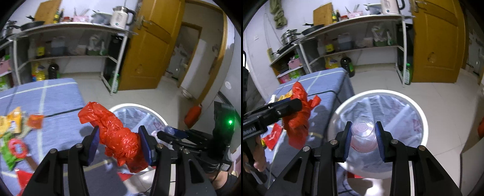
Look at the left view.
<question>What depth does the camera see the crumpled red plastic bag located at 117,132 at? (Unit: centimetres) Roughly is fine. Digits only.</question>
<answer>11</answer>
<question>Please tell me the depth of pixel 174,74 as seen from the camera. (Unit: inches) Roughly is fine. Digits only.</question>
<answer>117</answer>
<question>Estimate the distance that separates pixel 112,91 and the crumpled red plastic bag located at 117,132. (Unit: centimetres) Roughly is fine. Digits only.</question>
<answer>95</answer>
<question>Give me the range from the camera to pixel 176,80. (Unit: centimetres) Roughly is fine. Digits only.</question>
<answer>278</answer>
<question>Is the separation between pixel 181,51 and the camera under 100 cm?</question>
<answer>No</answer>
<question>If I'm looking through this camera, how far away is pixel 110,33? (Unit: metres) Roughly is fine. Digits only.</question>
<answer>0.92</answer>
